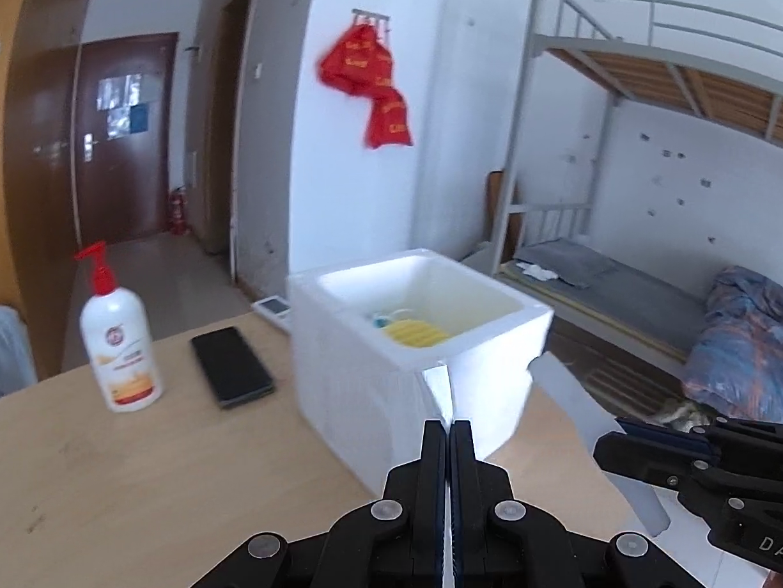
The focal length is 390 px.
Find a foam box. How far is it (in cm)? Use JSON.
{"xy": [369, 391], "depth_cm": 27.7}
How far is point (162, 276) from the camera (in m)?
2.320
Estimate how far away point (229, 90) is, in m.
2.099
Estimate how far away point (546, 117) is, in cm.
223.2
